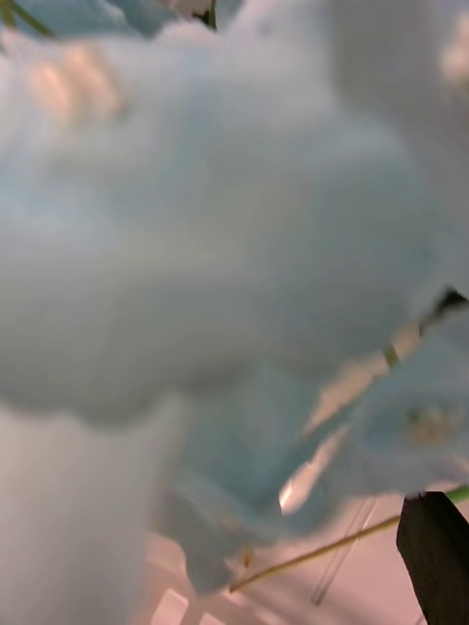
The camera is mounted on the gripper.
the point at column 366, row 554 depth from viewpoint ... 20 cm
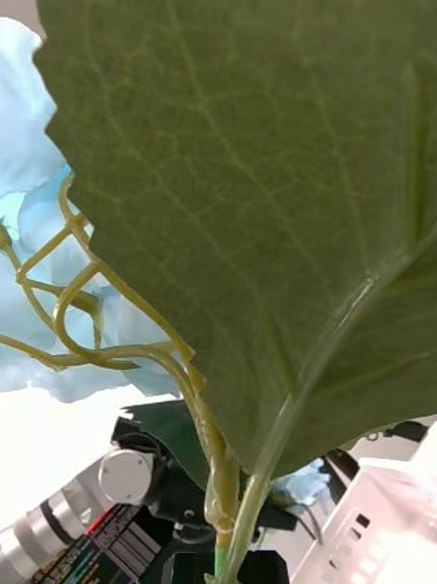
the point at column 304, row 571 depth from viewpoint ... 79 cm
